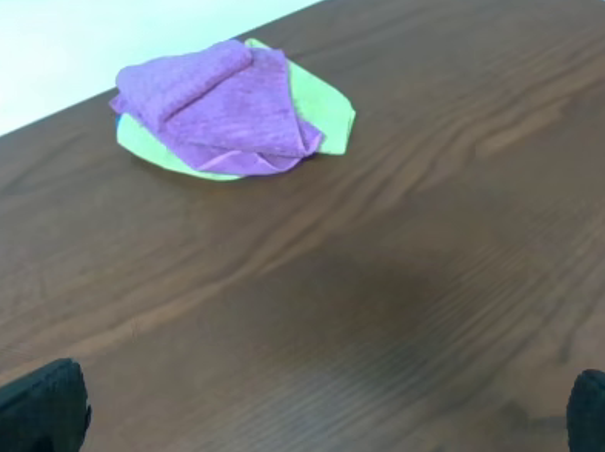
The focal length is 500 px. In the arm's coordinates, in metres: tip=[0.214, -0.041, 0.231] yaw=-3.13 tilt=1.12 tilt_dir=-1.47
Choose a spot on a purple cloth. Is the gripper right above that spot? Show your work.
Purple cloth: pixel (207, 97)
Going straight down, the gripper lands: below the picture
Error right in the picture ≈ -0.141 m
Error up in the picture ≈ 0.341 m
Picture right, in the arm's axes = (cos(yaw), sin(yaw)) = (cos(-3.13), sin(-3.13)) = (-1.000, -0.012)
Picture up, in the arm's axes = (-sin(yaw), cos(yaw)) = (0.012, -1.000)
Move = error right × picture right + error up × picture up = -0.141 × (-1.000, -0.012) + 0.341 × (0.012, -1.000) = (0.145, -0.339) m
Goal = tip + move = (0.214, -0.041) + (0.145, -0.339) = (0.359, -0.380) m
Length of the move = √(0.145² + (-0.339)²) = 0.369 m
Lined up (within 0.02 m)? 0.369 ≥ 0.02, so no
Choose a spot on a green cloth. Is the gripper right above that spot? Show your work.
Green cloth: pixel (322, 105)
Going straight down, the gripper lands: below the picture
Error right in the picture ≈ -0.043 m
Error up in the picture ≈ 0.364 m
Picture right, in the arm's axes = (cos(yaw), sin(yaw)) = (cos(-3.13), sin(-3.13)) = (-1.000, -0.012)
Picture up, in the arm's axes = (-sin(yaw), cos(yaw)) = (0.012, -1.000)
Move = error right × picture right + error up × picture up = -0.043 × (-1.000, -0.012) + 0.364 × (0.012, -1.000) = (0.047, -0.363) m
Goal = tip + move = (0.214, -0.041) + (0.047, -0.363) = (0.261, -0.404) m
Length of the move = √(0.047² + (-0.363)²) = 0.366 m
Lined up (within 0.02 m)? 0.366 ≥ 0.02, so no
